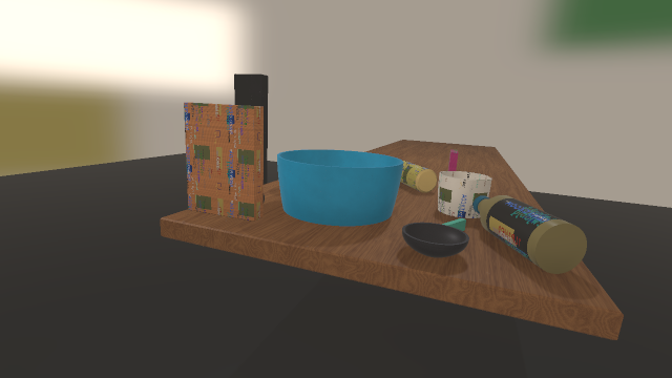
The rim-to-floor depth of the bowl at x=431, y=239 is 0.9 inches.
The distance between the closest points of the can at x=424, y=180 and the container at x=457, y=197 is 3.7 inches.
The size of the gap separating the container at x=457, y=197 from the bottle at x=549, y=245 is 0.6 inches.
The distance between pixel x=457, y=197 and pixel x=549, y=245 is 8.2 inches.
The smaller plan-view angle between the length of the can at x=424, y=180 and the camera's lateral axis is 74 deg.
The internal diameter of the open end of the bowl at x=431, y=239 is 2.9 inches.
